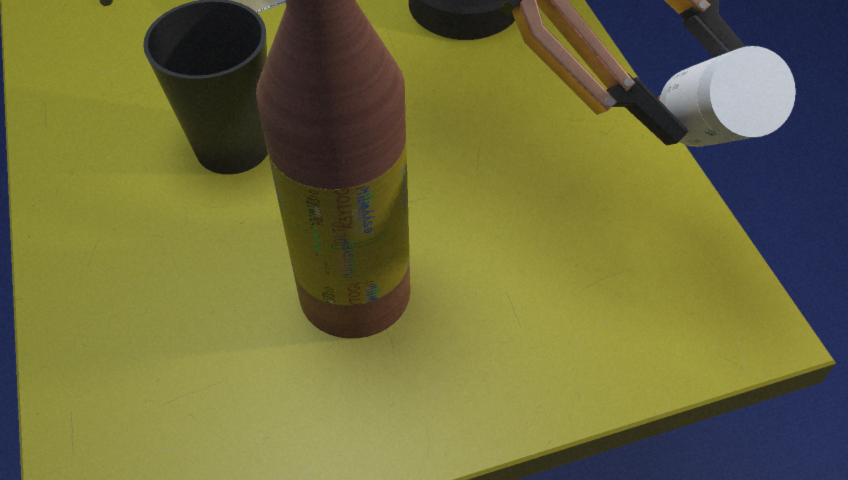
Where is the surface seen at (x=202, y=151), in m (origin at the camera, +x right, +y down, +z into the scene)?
(-0.162, -0.065, 0.639)

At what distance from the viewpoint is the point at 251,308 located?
585 millimetres

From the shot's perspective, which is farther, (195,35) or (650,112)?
(195,35)

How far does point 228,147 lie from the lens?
0.63 m

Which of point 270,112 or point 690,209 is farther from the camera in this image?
point 690,209

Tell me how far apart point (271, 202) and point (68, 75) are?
23.0 centimetres

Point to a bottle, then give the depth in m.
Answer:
(731,96), 0.442 m

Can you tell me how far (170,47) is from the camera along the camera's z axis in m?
0.62

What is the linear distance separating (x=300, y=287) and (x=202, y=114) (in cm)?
14.5

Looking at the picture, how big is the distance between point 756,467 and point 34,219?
3.153 ft

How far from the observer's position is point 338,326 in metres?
0.56

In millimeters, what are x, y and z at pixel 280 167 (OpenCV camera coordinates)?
(-75, -38, 456)

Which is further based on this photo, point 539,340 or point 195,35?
point 195,35

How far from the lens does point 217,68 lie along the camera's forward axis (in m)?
0.65

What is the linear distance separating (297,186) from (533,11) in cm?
15.7

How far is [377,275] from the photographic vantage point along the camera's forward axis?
0.52 m

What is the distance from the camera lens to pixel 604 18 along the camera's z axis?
5.707 ft

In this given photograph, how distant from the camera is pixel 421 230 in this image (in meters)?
0.62
